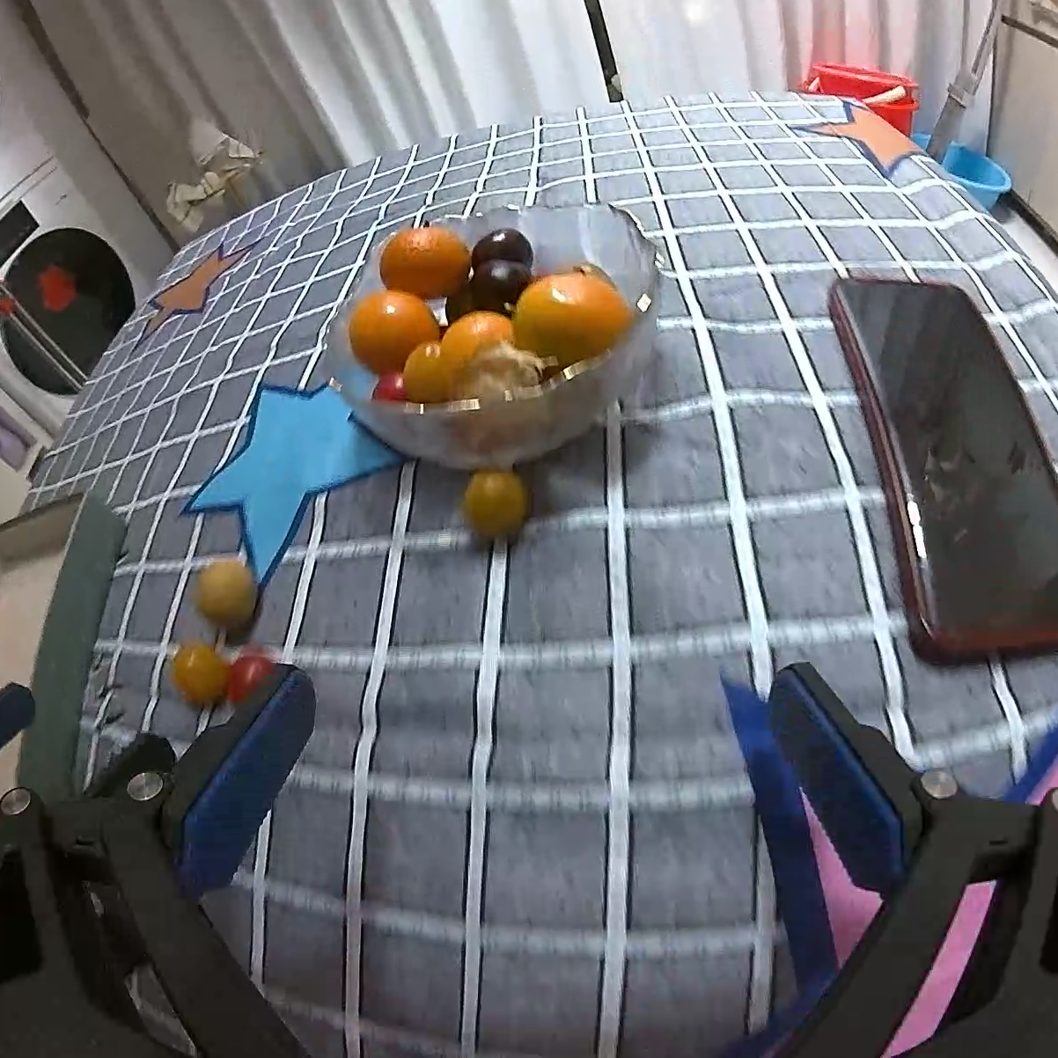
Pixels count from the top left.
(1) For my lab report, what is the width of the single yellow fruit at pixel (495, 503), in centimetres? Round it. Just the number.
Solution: 2
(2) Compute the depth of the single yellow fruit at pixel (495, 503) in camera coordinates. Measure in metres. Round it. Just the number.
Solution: 0.17
